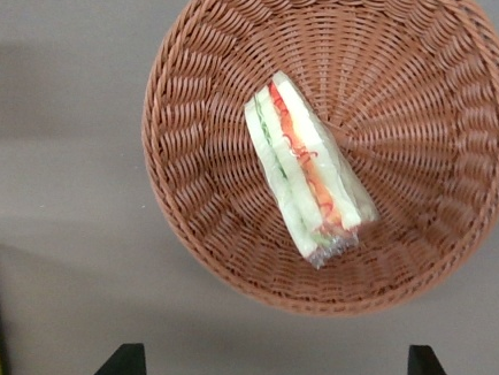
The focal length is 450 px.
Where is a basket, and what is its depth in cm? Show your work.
Position in the image: (448, 75)
Opposite edges: (184, 8), (479, 243)
Apparent span = √((479 - 184)² + (243 - 8)²) = 377 px
Real span ≈ 28.7 cm
Distance = focal length × real span / apparent span = 450 × 28.7 / 377 = 34.3 cm
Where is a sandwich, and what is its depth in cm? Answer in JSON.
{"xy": [305, 181], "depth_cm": 30.7}
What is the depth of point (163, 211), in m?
0.37
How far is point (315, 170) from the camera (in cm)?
30.8
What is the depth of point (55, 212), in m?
0.44
